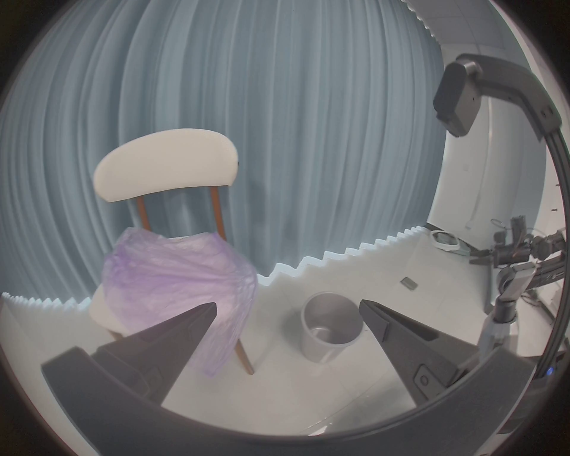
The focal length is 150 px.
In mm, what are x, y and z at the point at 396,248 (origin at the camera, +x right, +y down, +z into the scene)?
(1090, 195, 1292)

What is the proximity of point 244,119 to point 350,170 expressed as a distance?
0.655 metres

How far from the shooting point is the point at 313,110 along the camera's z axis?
61.6cm

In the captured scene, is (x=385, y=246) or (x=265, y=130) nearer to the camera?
(x=265, y=130)

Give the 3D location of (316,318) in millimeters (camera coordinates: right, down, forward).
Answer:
(141, 408, 623)

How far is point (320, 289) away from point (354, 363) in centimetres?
45.8

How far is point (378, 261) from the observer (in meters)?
1.120

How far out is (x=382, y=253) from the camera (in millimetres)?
1223

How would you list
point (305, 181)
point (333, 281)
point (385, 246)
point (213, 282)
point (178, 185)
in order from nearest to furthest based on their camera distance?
1. point (213, 282)
2. point (178, 185)
3. point (305, 181)
4. point (333, 281)
5. point (385, 246)

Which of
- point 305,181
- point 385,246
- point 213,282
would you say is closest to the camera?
point 213,282

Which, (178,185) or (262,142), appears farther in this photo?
(262,142)

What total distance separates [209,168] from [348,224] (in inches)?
36.75

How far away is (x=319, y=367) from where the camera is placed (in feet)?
1.563

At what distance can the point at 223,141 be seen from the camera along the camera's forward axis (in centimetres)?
40.7

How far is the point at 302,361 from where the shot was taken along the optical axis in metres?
0.504

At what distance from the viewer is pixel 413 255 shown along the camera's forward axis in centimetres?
118.6

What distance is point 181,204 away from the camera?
21.80 inches

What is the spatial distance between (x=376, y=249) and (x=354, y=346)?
95.0cm

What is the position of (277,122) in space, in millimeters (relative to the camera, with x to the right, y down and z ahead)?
(-32, -478, 607)

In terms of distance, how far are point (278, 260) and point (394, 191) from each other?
1094 mm

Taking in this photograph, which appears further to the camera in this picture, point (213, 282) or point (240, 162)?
point (240, 162)

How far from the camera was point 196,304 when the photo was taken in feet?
0.903

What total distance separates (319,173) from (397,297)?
0.902 meters
